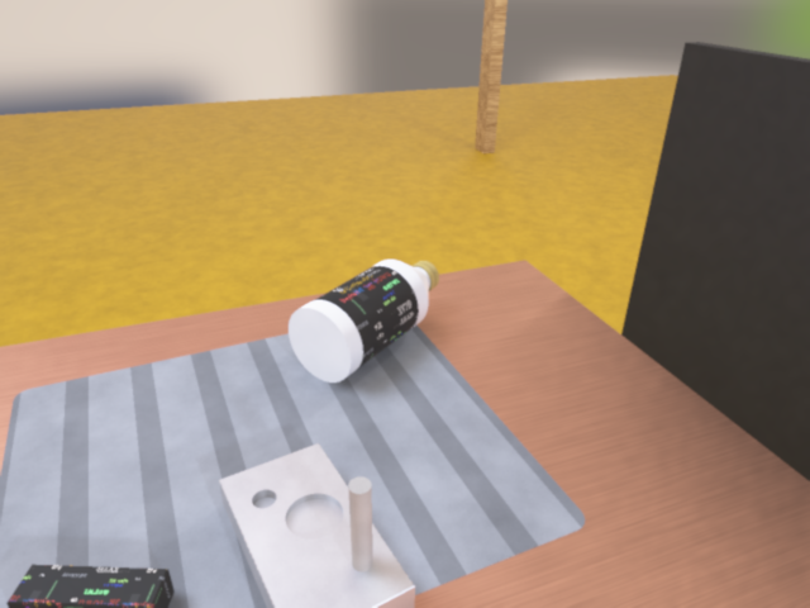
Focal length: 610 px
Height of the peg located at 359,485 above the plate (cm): 5.8 centimeters
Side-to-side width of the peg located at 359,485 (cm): 1.1 centimeters
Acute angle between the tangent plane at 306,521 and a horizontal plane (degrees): 0°
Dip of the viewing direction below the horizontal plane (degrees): 29°
